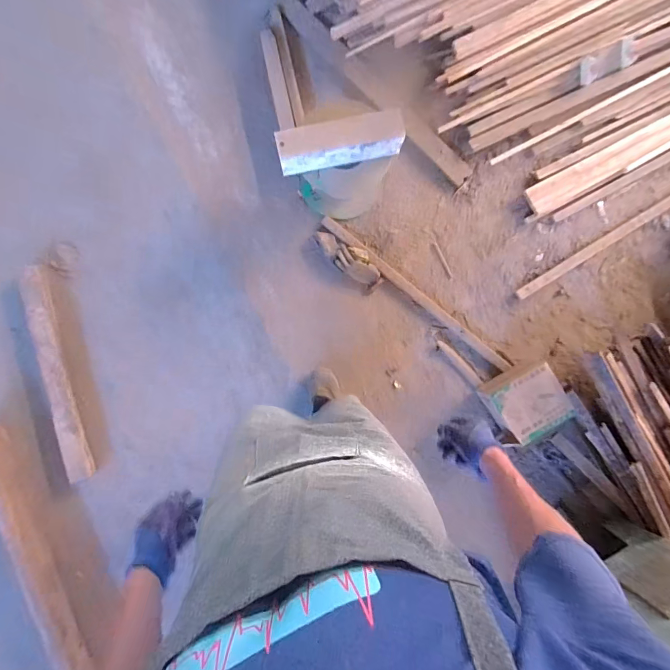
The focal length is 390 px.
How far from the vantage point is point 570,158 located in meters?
1.480

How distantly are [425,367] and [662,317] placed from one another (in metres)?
0.890

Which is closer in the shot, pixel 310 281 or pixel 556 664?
pixel 556 664

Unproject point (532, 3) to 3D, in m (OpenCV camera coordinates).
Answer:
(0.751, -1.259, 1.463)

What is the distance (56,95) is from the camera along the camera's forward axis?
1577mm

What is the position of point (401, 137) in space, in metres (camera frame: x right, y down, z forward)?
(0.194, -0.576, 1.124)

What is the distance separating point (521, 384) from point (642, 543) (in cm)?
62.8

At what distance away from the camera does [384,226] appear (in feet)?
4.628

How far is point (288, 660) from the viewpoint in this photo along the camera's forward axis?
21.1cm

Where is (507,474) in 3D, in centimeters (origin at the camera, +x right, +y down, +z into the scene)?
(24.3, 19.6, 54.4)

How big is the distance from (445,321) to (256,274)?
70.3 cm

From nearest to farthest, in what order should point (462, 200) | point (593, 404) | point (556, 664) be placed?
point (556, 664) → point (593, 404) → point (462, 200)

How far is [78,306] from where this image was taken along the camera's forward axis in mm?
1300

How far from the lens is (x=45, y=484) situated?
4.236 feet

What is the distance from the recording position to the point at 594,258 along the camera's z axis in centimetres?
146.0

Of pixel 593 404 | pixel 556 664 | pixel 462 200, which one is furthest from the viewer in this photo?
pixel 462 200

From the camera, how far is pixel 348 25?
4.428ft

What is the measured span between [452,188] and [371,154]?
0.418 metres

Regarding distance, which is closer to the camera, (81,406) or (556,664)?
(556,664)

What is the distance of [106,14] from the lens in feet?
5.125

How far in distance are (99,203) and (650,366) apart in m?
2.017

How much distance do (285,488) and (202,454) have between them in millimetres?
1009

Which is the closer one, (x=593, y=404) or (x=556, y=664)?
(x=556, y=664)
